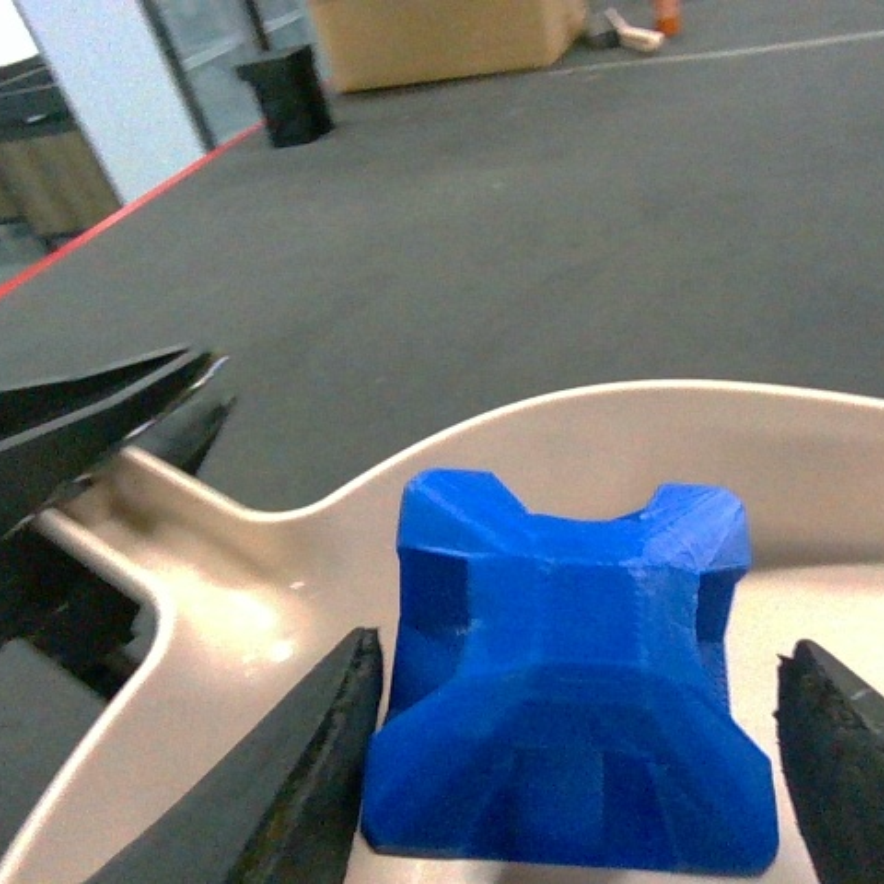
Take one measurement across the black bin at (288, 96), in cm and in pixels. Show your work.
True span ≈ 11.8 cm
Edges: (258, 106), (322, 86)
Span in the image = sqrt((322 - 258)^2 + (106 - 86)^2) = 67 px
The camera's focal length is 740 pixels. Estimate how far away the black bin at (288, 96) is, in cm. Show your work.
Depth = focal length * true span / span in the image = 740 * 11.8 / 67 = 130.3 cm
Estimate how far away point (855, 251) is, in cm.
61.8
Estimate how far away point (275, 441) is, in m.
0.679
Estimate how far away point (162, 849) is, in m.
0.061
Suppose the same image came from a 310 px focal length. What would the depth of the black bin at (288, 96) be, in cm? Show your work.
Depth = focal length * true span / span in the image = 310 * 11.8 / 67 = 54.6 cm
